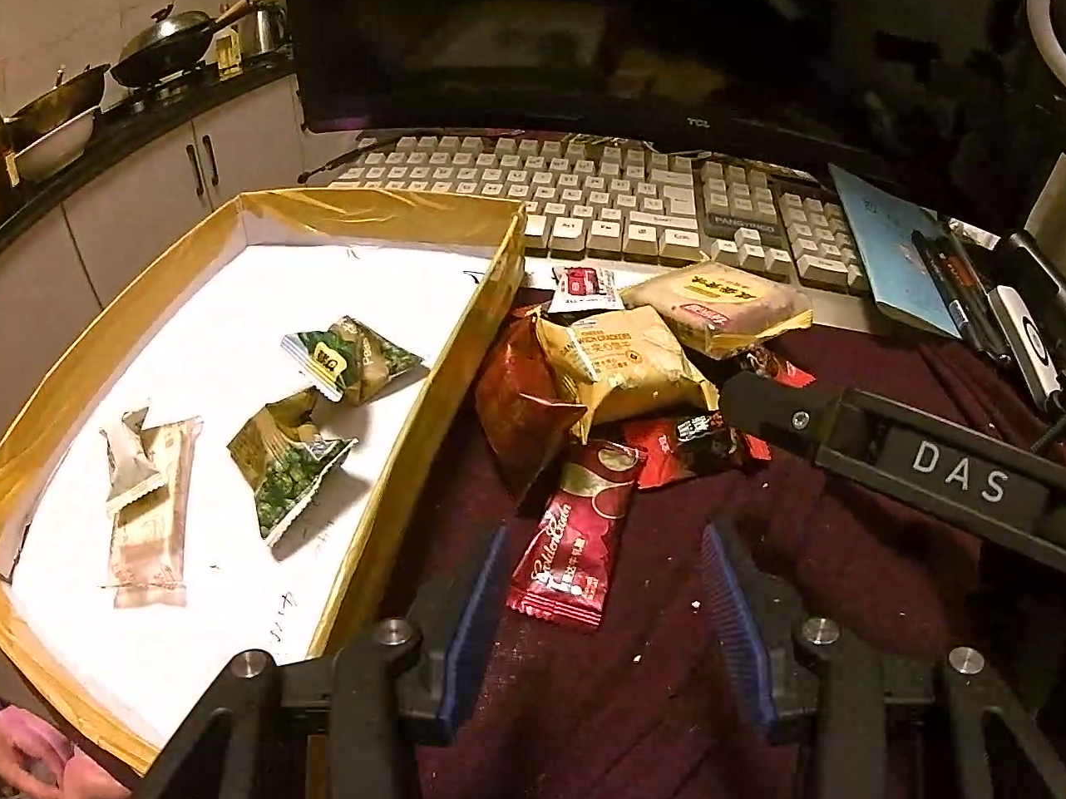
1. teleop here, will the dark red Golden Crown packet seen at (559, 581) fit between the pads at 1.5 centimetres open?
no
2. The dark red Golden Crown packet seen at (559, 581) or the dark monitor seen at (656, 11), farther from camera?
dark monitor
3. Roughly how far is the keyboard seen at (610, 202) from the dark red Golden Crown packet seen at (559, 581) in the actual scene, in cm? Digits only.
26.8
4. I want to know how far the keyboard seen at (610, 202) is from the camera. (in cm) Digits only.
34.5
